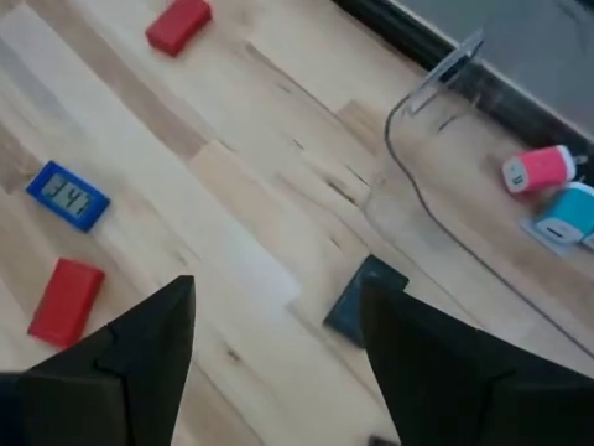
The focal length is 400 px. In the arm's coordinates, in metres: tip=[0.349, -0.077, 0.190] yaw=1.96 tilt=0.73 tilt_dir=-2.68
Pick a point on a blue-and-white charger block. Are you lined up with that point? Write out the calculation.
Blue-and-white charger block: at (566, 223)
Going straight down, the gripper lands at: (271, 350)
Offset right in the image ≈ 0.216 m
Offset up in the image ≈ 0.086 m
Image right, in the arm's axes = (cos(yaw), sin(yaw)) = (cos(1.96), sin(1.96)) = (-0.379, 0.925)
Image up, in the arm's axes = (-sin(yaw), cos(yaw)) = (-0.925, -0.379)
Move = offset right * image right + offset up * image up = 0.216 * (-0.379, 0.925) + 0.086 * (-0.925, -0.379) = (-0.161, 0.167) m
Target = tip + move = (0.349, -0.077) + (-0.161, 0.167) = (0.188, 0.090) m
Distance to move = sqrt((-0.161)^2 + 0.167^2) = 0.232 m
Lined up (within 0.02 m)? 0.232 >= 0.02, so no
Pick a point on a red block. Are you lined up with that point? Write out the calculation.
Red block: at (76, 279)
Going straight down, the gripper lands at: (271, 350)
Offset right in the image ≈ -0.148 m
Offset up in the image ≈ 0.051 m
Image right, in the arm's axes = (cos(yaw), sin(yaw)) = (cos(1.96), sin(1.96)) = (-0.379, 0.925)
Image up, in the arm's axes = (-sin(yaw), cos(yaw)) = (-0.925, -0.379)
Move = offset right * image right + offset up * image up = -0.148 * (-0.379, 0.925) + 0.051 * (-0.925, -0.379) = (0.009, -0.156) m
Target = tip + move = (0.349, -0.077) + (0.009, -0.156) = (0.358, -0.233) m
Distance to move = sqrt(0.009^2 + (-0.156)^2) = 0.156 m
Lined up (within 0.02 m)? 0.156 >= 0.02, so no
